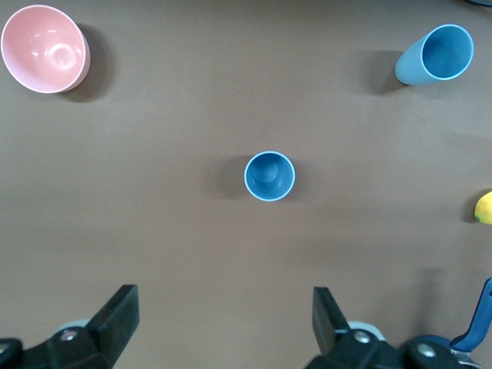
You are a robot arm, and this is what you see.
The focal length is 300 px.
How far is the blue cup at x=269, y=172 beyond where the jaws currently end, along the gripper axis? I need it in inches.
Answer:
15.8 in
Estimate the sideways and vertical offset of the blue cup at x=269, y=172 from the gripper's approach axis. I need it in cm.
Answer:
right by 5.5 cm; up by 3.8 cm
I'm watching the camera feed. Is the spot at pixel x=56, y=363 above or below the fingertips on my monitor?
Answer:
below
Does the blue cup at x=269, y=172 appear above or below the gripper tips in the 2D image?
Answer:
above
